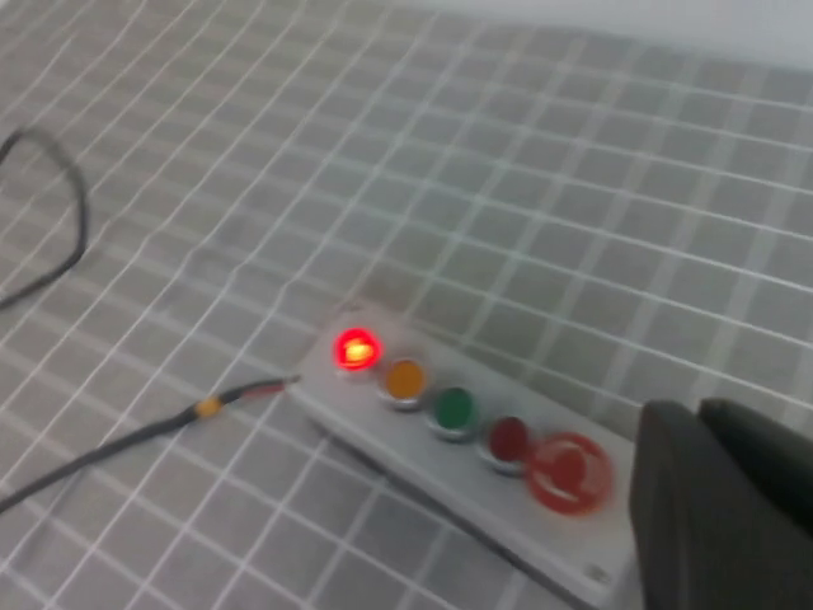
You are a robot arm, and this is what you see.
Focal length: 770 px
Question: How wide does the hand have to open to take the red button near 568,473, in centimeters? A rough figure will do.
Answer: About 4 cm, judging by the image.

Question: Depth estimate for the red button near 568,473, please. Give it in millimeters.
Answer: Roughly 365 mm from the viewpoint.

